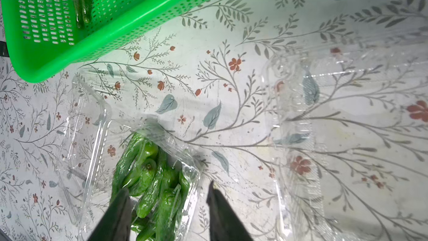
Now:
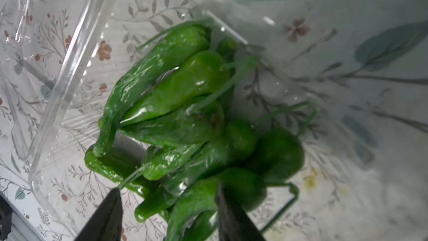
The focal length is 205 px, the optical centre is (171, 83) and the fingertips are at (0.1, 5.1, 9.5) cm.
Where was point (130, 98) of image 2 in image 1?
[124, 171]
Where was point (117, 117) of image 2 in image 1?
[119, 183]
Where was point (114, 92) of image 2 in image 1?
[116, 169]
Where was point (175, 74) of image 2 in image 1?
[137, 152]
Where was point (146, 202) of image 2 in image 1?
[141, 233]
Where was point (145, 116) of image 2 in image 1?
[133, 180]
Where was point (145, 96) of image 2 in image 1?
[131, 168]
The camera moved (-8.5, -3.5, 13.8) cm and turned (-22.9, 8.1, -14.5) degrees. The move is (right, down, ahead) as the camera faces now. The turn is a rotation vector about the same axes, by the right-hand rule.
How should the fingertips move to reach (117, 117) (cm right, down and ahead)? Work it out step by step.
In image 1: (119, 183)
Lens distortion: small, but non-square pixels can throw off triangulation
Estimated depth: about 12.9 cm
Right of the camera = (x - centre x) * depth / focal length = (117 - 171) * 12.9 / 205 = -3.4 cm
Down from the camera = (y - centre y) * depth / focal length = (117 - 83) * 12.9 / 205 = 2.1 cm
From the fingertips = (right, down, depth) - fingertips = (-3.4, 2.1, 12.9) - (0.1, 5.1, 9.5) = (-3.5, -3.0, 3.4) cm
Between the fingers? no
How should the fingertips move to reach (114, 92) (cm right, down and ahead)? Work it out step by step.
In image 1: (116, 169)
Lens distortion: small
Corrected for the turn = (116, 169) rotated by (22.9, -8.1, 14.5) degrees = (79, 66)
Shift in x = 79 - 114 = -35 px
Pixels from centre = 79 - 171 = -92 px
Depth = (focal length * move right - pixels from centre * move ahead) / shift = (205 * (-8.5) - (-92) * 13.8) / (-35) = (-1742.5 - (-1269.6)) / (-35) = -472.9 / (-35) = 13.5 cm
Right of the camera = (x - centre x) * depth / focal length = (114 - 171) * 13.5 / 205 = -3.8 cm
Down from the camera = (y - centre y) * depth / focal length = (92 - 83) * 13.5 / 205 = 0.6 cm
From the fingertips = (right, down, depth) - fingertips = (-3.8, 0.6, 13.5) - (0.1, 5.1, 9.5) = (-3.9, -4.5, 4.0) cm
Between the fingers? no
